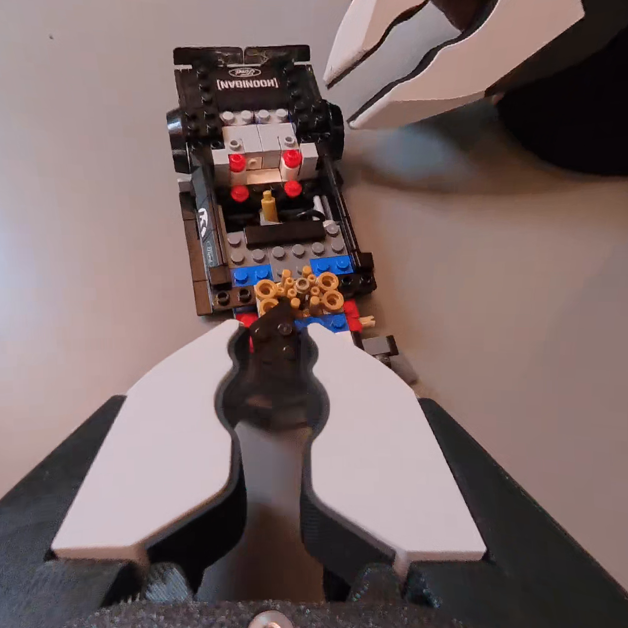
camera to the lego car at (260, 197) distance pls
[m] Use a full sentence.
The camera sees the lego car at (260, 197) at a depth of 0.182 metres.
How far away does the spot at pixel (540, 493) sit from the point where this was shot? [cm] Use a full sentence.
The distance from the camera to the spot at pixel (540, 493) is 16.4 centimetres.
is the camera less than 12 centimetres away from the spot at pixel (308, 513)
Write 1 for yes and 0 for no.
1
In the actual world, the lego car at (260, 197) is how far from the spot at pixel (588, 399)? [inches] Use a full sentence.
From the lego car at (260, 197) to the spot at pixel (588, 399) it is 6.6 inches.
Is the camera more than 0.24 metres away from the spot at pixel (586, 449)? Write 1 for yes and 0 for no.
0
